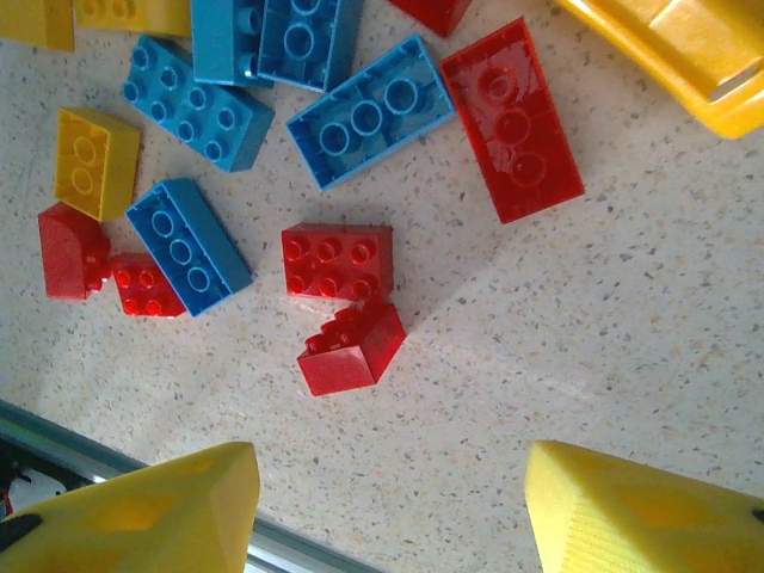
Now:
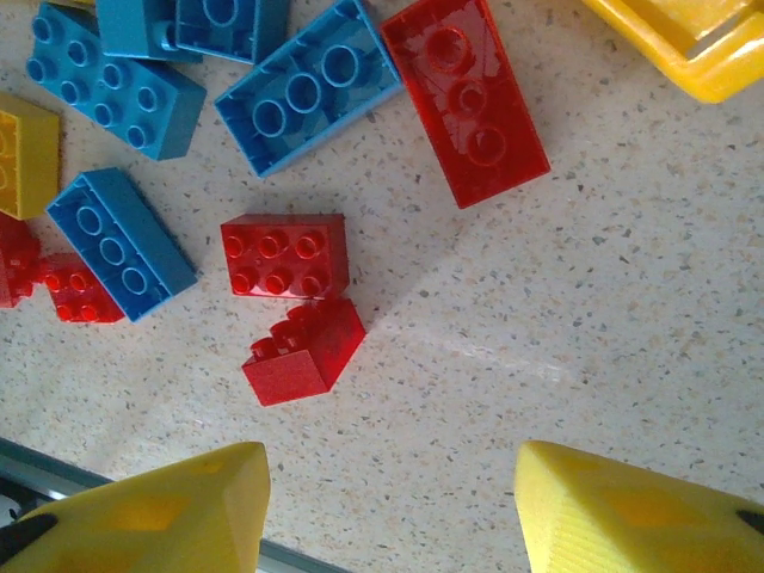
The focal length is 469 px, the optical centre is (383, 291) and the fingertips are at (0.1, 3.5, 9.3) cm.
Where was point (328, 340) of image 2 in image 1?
[374, 339]
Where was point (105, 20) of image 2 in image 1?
[198, 51]
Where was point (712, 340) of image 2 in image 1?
[729, 353]
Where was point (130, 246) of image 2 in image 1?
[198, 247]
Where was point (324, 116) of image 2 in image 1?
[382, 138]
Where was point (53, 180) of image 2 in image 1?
[130, 187]
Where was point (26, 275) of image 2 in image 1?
[98, 271]
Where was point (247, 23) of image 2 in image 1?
[319, 56]
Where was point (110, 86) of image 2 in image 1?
[194, 107]
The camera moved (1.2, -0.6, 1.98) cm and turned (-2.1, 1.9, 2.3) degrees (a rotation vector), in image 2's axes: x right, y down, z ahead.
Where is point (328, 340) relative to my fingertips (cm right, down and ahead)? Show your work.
In image 1: (374, 339)
Lens distortion: small
With the camera's turn undone = (374, 339) rotated by (2.1, -1.9, -2.3) degrees = (360, 322)
Parallax in x = 360 - 328 = 32 px
Pixels from centre = 360 - 383 = -23 px
Depth = (focal length · move right - pixels from centre · move ahead) / parallax = (469 · 1.2 - (-23) · 1.98) / 32 = (562.8 - (-45.54)) / 32 = 608.34 / 32 = 19.0 cm
Right of the camera = (x - centre x) · depth / focal length = (328 - 383) · 19.0 / 469 = -2.2 cm
Down from the camera = (y - centre y) · depth / focal length = (340 - 291) · 19.0 / 469 = 2.0 cm
Offset = (right, down, depth) - fingertips = (-2.2, 2.0, 19.0) - (0.1, 3.5, 9.3) = (-2.3, -1.5, 9.7) cm
Between the fingers? no
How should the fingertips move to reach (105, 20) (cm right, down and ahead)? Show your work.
In image 1: (198, 51)
Lens distortion: small
With the camera's turn undone = (198, 51) rotated by (2.1, -1.9, -2.3) degrees = (166, 34)
Parallax in x = 166 - 105 = 61 px
Pixels from centre = 166 - 383 = -217 px
Depth = (focal length · move right - pixels from centre · move ahead) / parallax = (469 · 1.2 - (-217) · 1.98) / 61 = (562.8 - (-429.66)) / 61 = 992.46 / 61 = 16.3 cm
Right of the camera ≈ -9.8 cm
Down from the camera ≈ -9.5 cm
Offset = (right, down, depth) - fingertips = (-9.8, -9.5, 16.3) - (0.1, 3.5, 9.3) = (-9.9, -13.0, 7.0) cm
Between the fingers? no
